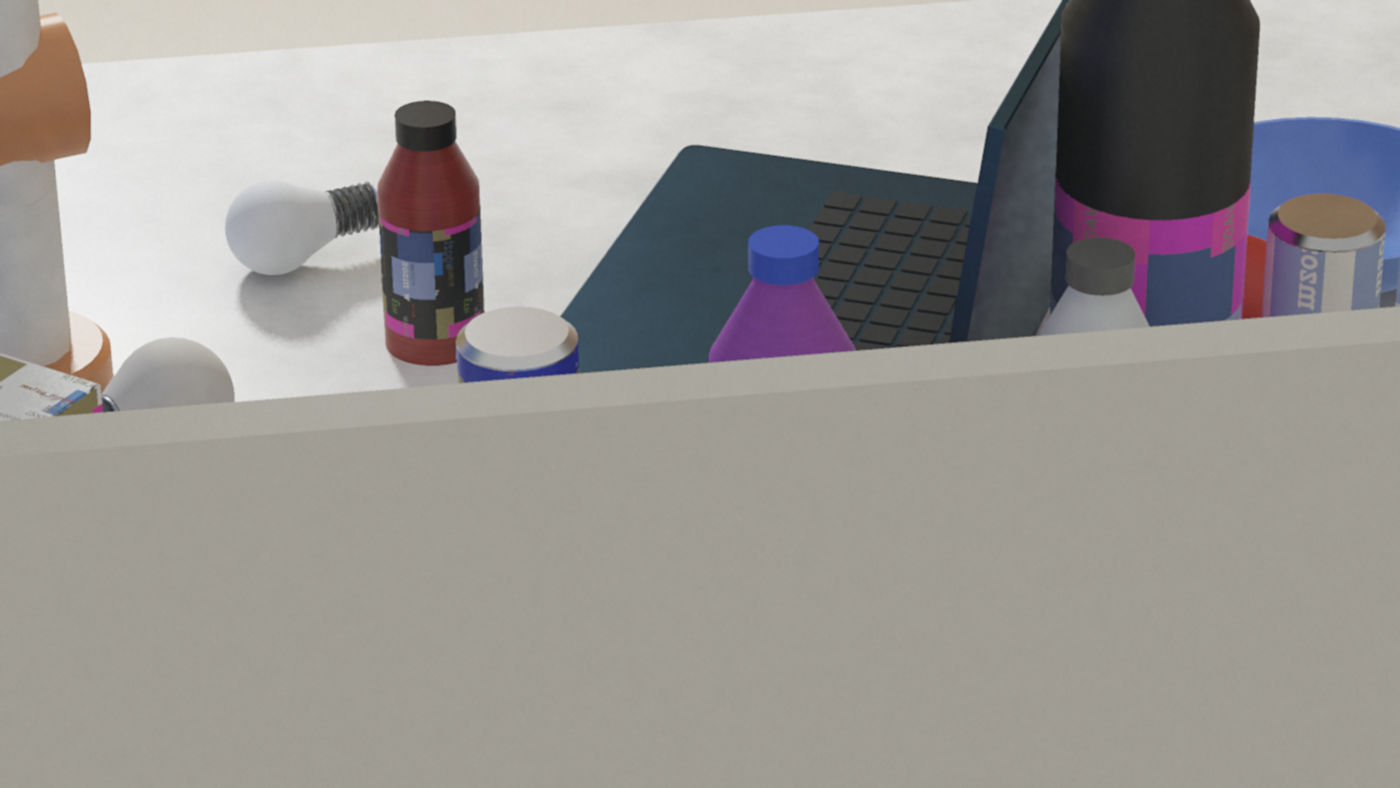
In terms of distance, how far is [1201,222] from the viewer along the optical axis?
185.7cm

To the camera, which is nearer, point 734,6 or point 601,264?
point 601,264

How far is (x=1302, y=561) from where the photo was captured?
1.244 metres

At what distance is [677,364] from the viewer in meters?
2.033

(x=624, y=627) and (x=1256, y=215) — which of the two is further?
(x=1256, y=215)

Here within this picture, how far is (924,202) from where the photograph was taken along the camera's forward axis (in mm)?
2181

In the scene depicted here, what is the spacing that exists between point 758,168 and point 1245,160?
413mm

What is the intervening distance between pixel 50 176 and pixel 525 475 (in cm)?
81.7

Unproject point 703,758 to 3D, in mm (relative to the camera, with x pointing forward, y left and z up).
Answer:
(1247, -1, -109)

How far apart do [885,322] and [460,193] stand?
0.727 ft

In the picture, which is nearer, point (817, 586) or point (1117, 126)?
point (817, 586)

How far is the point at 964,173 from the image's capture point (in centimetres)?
223.7

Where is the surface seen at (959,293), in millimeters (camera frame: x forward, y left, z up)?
(1846, -115, 44)

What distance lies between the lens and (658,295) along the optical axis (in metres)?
2.095

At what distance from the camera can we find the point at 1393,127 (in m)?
2.181

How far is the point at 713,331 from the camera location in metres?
2.062

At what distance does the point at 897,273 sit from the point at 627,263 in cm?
13.8
